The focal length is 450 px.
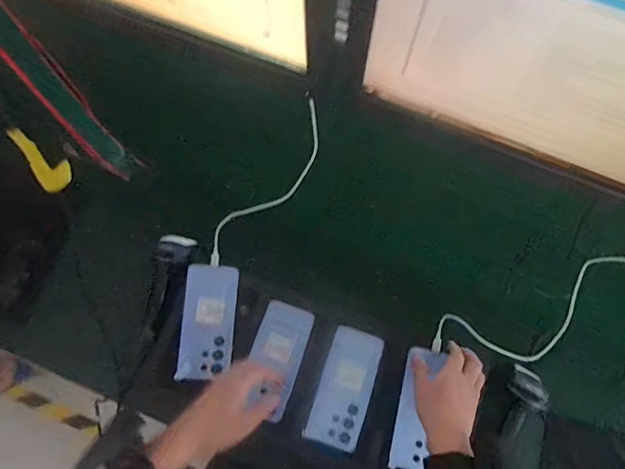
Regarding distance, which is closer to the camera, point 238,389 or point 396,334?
point 238,389

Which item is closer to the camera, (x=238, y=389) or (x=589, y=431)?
(x=238, y=389)

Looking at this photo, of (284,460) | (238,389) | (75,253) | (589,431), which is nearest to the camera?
(238,389)

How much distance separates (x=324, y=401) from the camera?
66.5cm

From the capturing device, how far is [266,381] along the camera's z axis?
20.89 inches

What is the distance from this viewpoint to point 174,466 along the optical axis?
1.527 ft

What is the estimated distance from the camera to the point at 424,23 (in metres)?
0.270

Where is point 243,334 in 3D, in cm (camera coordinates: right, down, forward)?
(-10.5, 15.4, 68.9)

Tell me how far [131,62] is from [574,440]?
36.08 inches

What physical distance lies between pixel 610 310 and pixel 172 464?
0.639 meters

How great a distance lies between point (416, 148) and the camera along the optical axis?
0.690 meters

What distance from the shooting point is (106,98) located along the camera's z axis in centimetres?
72.7

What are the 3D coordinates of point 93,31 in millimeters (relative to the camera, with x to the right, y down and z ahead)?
(-319, -295, 654)

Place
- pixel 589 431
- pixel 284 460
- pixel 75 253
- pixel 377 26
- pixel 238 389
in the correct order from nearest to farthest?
1. pixel 377 26
2. pixel 238 389
3. pixel 284 460
4. pixel 589 431
5. pixel 75 253

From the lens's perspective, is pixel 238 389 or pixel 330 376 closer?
pixel 238 389

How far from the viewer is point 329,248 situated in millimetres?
707

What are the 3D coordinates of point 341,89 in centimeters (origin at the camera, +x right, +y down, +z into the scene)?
(4.2, -21.3, 66.0)

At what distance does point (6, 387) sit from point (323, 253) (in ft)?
3.796

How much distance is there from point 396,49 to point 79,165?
2.359 feet

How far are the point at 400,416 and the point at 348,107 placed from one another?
0.464m

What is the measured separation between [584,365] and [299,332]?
1.453 feet

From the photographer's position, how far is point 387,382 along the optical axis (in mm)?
674

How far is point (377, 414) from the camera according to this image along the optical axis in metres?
0.661
